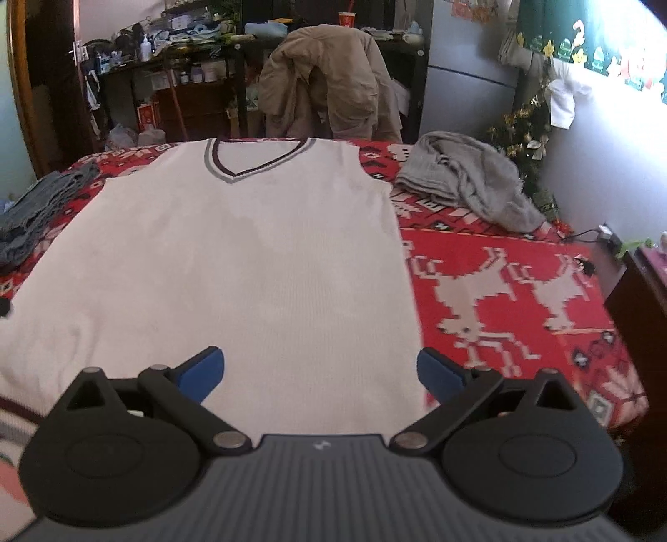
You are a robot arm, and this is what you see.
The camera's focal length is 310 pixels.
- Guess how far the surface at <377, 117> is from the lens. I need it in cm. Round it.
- 103 centimeters
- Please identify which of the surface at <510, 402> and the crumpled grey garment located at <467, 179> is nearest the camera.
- the surface at <510, 402>
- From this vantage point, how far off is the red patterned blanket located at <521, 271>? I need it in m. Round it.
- 0.29 meters
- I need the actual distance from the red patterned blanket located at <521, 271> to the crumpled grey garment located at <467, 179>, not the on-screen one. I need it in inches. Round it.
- 7 inches
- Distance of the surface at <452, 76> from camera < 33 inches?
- no
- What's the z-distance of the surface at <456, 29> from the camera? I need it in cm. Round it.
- 102 centimeters
